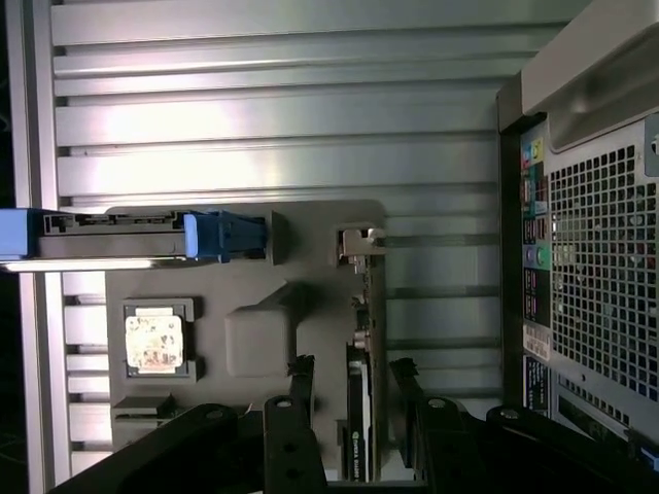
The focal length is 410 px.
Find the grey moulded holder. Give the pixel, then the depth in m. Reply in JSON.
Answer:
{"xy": [258, 339], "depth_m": 0.170}

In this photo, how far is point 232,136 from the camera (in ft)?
1.030

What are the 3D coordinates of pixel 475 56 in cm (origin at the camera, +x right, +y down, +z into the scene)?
(11.0, -14.7, 30.2)

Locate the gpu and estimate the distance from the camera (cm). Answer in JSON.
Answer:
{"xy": [358, 423], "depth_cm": 23.5}

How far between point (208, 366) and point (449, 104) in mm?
273

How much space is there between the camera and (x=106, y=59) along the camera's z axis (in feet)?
1.047

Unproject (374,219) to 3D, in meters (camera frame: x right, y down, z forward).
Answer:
(0.035, -0.025, 0.307)

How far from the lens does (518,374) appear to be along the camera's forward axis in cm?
29.4

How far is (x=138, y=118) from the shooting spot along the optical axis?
12.53 inches

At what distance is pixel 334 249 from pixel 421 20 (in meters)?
0.189

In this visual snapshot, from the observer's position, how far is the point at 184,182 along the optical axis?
317 mm

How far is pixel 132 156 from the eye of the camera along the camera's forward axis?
319 millimetres

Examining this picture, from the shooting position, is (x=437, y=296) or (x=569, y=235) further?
(x=437, y=296)

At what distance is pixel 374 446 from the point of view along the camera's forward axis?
234 mm

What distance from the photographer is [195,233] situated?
0.150m

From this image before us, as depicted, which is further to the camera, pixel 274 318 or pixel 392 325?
pixel 392 325

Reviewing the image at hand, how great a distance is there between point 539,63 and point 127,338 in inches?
12.89

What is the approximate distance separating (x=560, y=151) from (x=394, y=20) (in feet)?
0.526

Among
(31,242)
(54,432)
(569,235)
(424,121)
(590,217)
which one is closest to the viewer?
(31,242)
